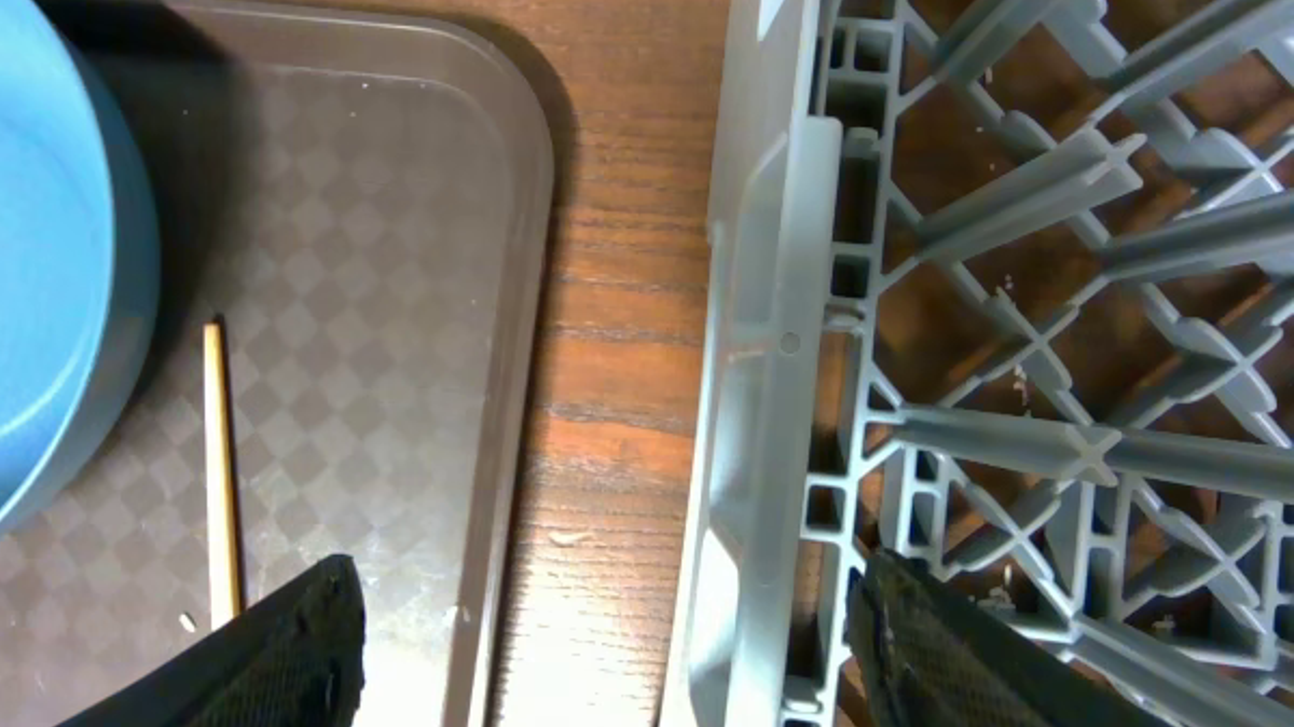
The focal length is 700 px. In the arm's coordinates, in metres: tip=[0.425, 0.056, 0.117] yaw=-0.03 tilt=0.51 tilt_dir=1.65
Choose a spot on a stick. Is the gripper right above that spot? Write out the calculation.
Stick: at (223, 557)
Going straight down, the gripper lands at: (622, 498)
Offset right in the picture ≈ -0.129 m
Offset up in the picture ≈ -0.021 m
Picture right, in the arm's axes = (cos(yaw), sin(yaw)) = (cos(-0.03), sin(-0.03)) = (1.000, -0.030)
Picture up, in the arm's axes = (-sin(yaw), cos(yaw)) = (0.030, 1.000)
Move = offset right · picture right + offset up · picture up = -0.129 · (1.000, -0.030) + (-0.021) · (0.030, 1.000) = (-0.130, -0.017) m
Target = tip + move = (0.425, 0.056) + (-0.130, -0.017) = (0.295, 0.039) m
Length of the move = √((-0.130)² + (-0.017)²) = 0.131 m
Lined up (within 0.02 m)? 0.131 ≥ 0.02, so no
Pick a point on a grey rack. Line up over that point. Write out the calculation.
Grey rack: at (816, 100)
Going straight down, the gripper lands at: (622, 498)
Offset right in the picture ≈ 0.039 m
Offset up in the picture ≈ 0.086 m
Picture right, in the arm's axes = (cos(yaw), sin(yaw)) = (cos(-0.03), sin(-0.03)) = (1.000, -0.030)
Picture up, in the arm's axes = (-sin(yaw), cos(yaw)) = (0.030, 1.000)
Move = offset right · picture right + offset up · picture up = 0.039 · (1.000, -0.030) + 0.086 · (0.030, 1.000) = (0.042, 0.085) m
Target = tip + move = (0.425, 0.056) + (0.042, 0.085) = (0.467, 0.141) m
Length of the move = √(0.042² + 0.085²) = 0.095 m
Already lined up (within 0.02 m)? 0.095 ≥ 0.02, so no
